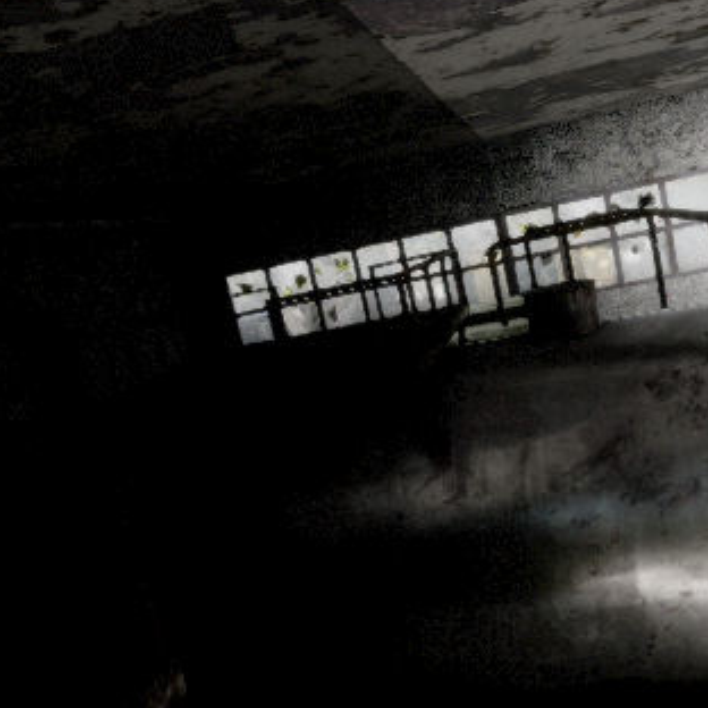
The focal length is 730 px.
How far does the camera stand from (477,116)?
1357 cm

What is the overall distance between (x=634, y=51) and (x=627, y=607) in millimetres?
8018

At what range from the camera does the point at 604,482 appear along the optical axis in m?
5.91

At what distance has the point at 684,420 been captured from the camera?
586 cm

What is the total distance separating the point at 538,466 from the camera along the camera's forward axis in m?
6.12

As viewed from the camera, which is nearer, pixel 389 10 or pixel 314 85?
pixel 389 10

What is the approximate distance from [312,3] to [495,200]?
1348 cm

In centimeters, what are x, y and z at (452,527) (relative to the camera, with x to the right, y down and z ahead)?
(87, 149, 625)

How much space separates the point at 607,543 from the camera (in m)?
5.85

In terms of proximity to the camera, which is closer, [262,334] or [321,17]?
[321,17]

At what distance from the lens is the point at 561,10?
728 cm

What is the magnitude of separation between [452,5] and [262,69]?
1.98 meters

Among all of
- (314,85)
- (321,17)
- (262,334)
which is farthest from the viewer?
(262,334)

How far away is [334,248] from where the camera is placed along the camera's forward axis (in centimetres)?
1985

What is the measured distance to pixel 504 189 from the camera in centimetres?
1832

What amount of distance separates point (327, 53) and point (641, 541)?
210 inches

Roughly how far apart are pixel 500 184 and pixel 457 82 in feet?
28.7

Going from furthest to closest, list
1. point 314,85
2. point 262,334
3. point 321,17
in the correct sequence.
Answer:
point 262,334 → point 314,85 → point 321,17

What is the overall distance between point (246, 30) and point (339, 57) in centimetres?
164

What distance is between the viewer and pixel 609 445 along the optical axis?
5.98 metres

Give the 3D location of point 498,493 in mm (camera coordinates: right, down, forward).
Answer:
(1252, 1191, 6176)

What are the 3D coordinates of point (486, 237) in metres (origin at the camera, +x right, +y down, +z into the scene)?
(4.58, -3.99, 24.43)
